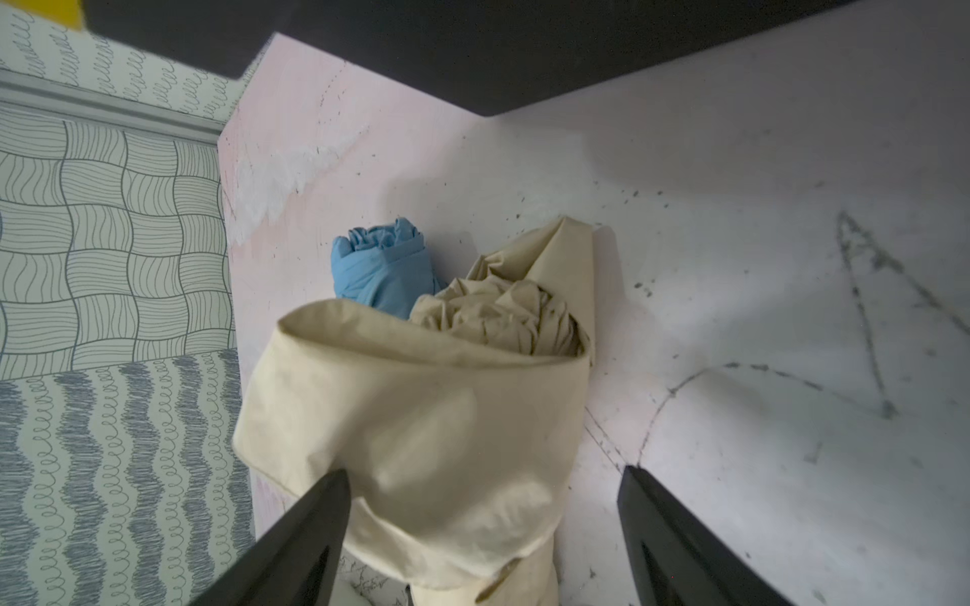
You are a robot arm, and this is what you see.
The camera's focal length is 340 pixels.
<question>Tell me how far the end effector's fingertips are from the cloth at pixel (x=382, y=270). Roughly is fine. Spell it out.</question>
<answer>Ten centimetres.</answer>
